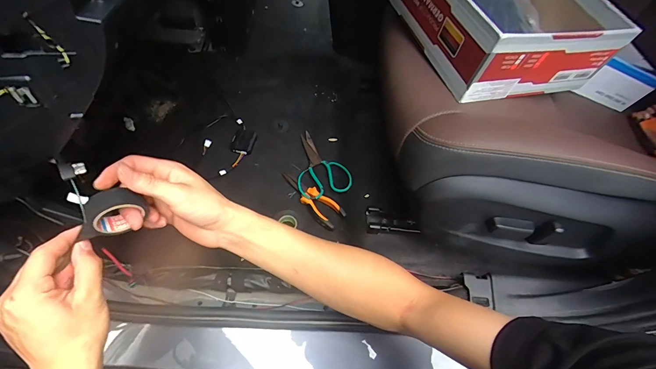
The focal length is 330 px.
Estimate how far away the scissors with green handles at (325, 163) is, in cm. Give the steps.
Opposite edges: (307, 131), (308, 197)
Real span: about 15.3 cm
Span in the image = sqrt((308 - 307)^2 + (197 - 131)^2) = 66 px
Distance from the camera = focal length * real span / span in the image = 330 * 15.3 / 66 = 76.5 cm
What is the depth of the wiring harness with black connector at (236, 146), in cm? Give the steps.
Opposite edges: (239, 118), (214, 178)
Real span: about 15.2 cm
Span in the image = sqrt((239 - 214)^2 + (178 - 118)^2) = 65 px
Distance from the camera = focal length * real span / span in the image = 330 * 15.2 / 65 = 77.2 cm
